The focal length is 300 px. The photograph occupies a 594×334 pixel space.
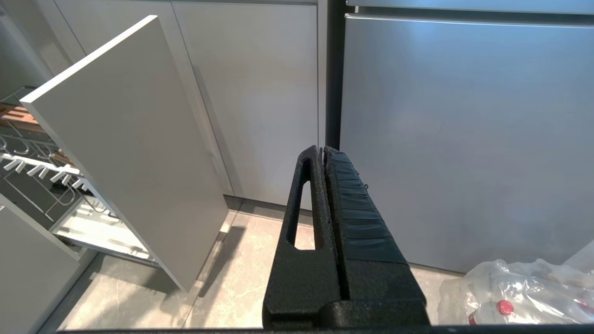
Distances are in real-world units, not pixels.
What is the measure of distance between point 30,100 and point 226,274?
0.73 m

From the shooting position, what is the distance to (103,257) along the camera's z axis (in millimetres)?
1027

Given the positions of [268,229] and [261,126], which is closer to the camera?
[261,126]

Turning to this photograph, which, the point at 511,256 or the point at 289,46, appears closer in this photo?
the point at 289,46

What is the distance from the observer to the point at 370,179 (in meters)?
0.71

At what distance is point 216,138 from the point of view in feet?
2.88

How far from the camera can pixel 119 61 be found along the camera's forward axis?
51.8 centimetres

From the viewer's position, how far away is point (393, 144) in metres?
0.63

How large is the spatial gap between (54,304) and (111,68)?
793mm

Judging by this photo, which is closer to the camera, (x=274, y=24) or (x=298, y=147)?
(x=274, y=24)

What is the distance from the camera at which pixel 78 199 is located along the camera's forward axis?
3.163ft

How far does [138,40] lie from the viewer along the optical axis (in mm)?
553

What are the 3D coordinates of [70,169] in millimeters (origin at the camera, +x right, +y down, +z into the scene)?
(-532, 1, 694)

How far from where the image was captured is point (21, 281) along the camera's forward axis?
2.532 ft

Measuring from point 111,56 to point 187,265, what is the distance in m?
0.55

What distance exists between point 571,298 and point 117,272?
50.17 inches

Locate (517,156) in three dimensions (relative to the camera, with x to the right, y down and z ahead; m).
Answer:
(0.428, -0.024, 0.570)
